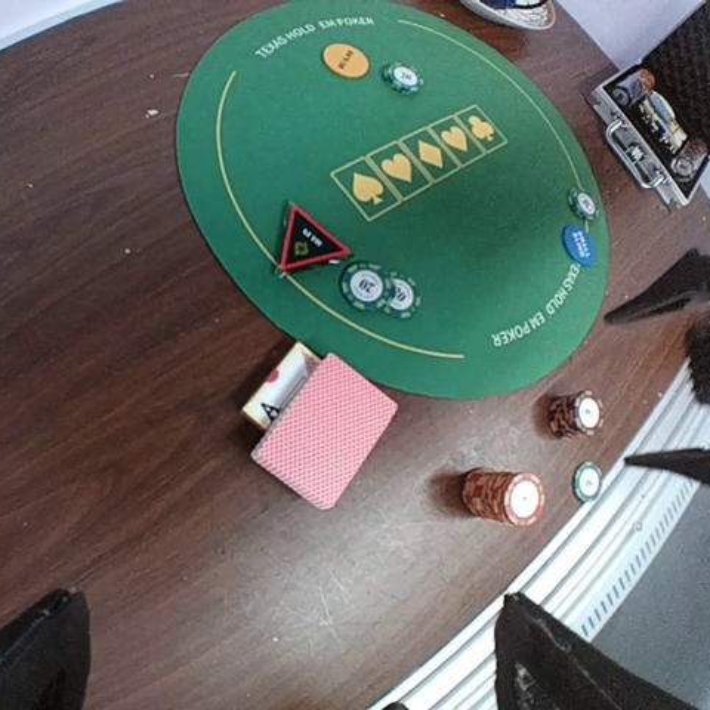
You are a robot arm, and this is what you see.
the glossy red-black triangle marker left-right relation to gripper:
right
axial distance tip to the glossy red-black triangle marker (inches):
13
